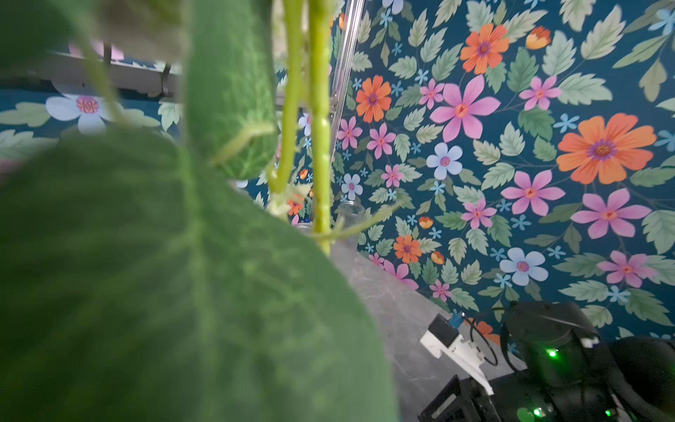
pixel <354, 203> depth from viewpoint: 60.9 cm
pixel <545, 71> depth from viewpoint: 45.9 cm
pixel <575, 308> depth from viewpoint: 24.6 cm
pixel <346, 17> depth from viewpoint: 66.1 cm
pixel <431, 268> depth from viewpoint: 70.5 cm
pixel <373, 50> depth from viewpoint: 66.8 cm
